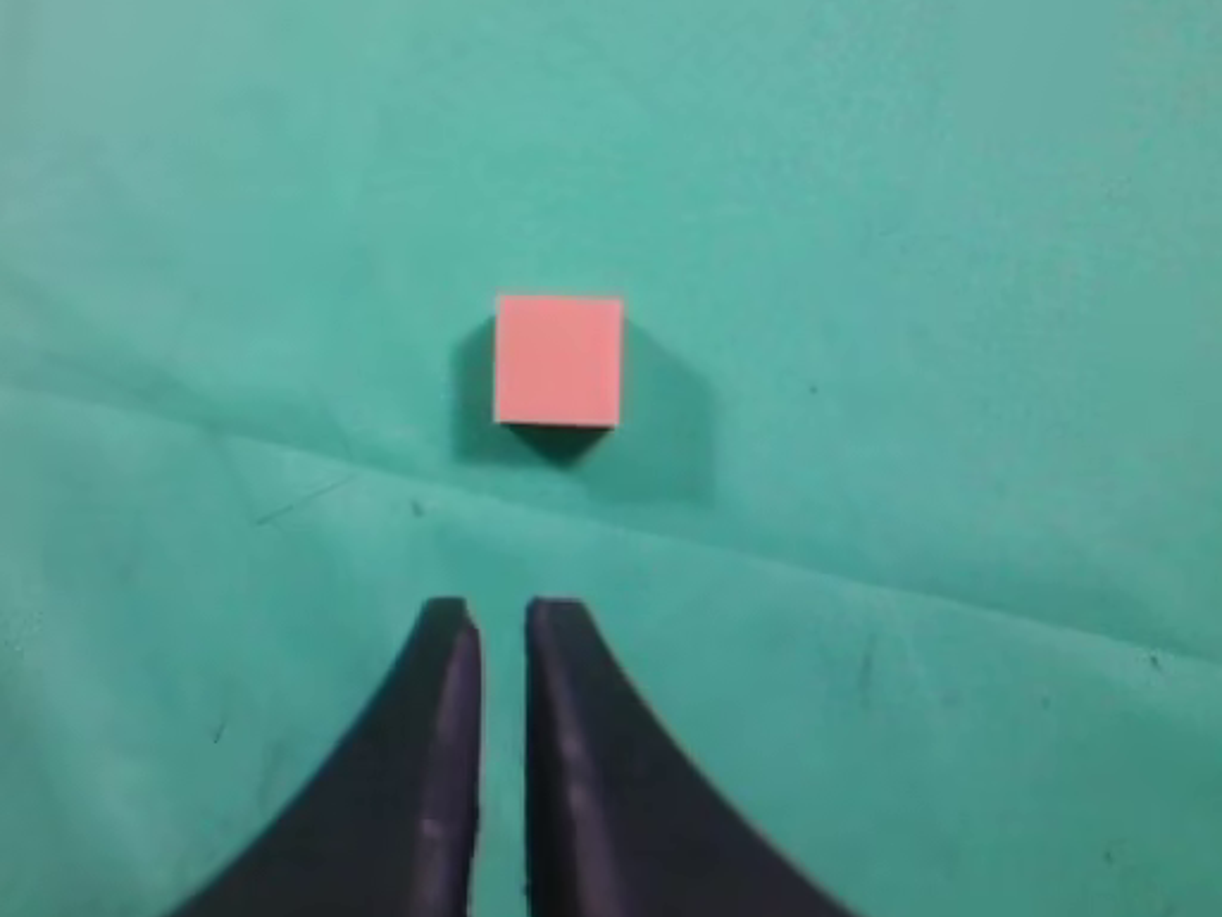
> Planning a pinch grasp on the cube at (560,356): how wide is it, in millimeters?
35 mm.
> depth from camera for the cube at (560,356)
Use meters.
0.332 m.
